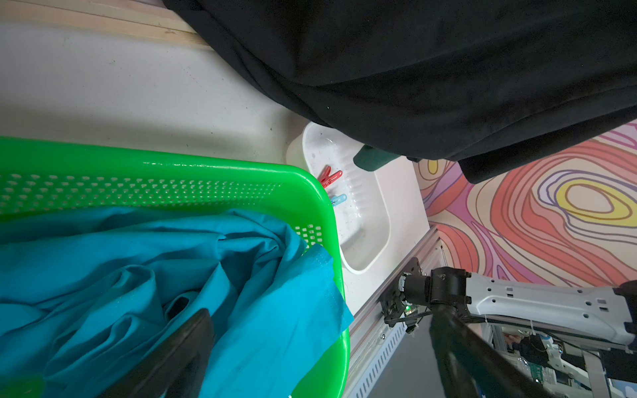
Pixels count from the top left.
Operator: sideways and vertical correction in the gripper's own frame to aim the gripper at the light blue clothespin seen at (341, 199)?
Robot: 4.2cm to the right; 10.5cm down.
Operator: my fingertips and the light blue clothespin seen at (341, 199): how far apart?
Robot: 32.4cm.
